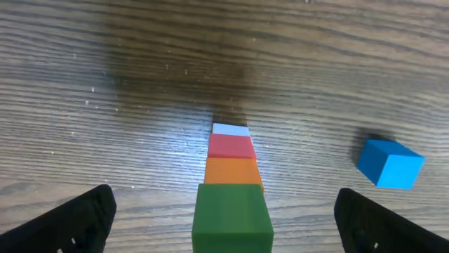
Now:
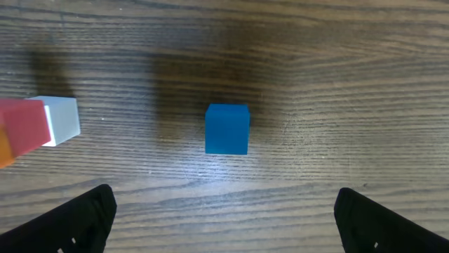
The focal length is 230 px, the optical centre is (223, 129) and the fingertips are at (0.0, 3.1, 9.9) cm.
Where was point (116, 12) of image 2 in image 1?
[309, 55]
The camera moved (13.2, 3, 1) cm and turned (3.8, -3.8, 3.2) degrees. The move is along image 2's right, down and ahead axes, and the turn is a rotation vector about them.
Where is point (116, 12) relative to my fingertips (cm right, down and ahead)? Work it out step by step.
Match in image 1: (309, 55)
Lens distortion: small
With the camera's turn undone = (309, 55) rotated by (-3.8, 3.8, -3.2) degrees = (321, 65)
Shift in x = 321 - 116 = 205 px
Pixels from centre = 321 - 223 = 98 px
Depth = (focal length * move right - pixels from centre * move ahead) / shift = (230 * 13.2 - 98 * 1) / 205 = (3036 - 98) / 205 = 2938 / 205 = 14.3 cm
Right of the camera = (x - centre x) * depth / focal length = (116 - 223) * 14.3 / 230 = -6.7 cm
Down from the camera = (y - centre y) * depth / focal length = (12 - 129) * 14.3 / 230 = -7.3 cm
Offset = (right, down, depth) - fingertips = (-6.7, -7.3, 14.3) - (0.0, 3.1, 9.9) = (-6.7, -10.4, 4.4) cm
If I closed now, would that point be between the fingertips? no
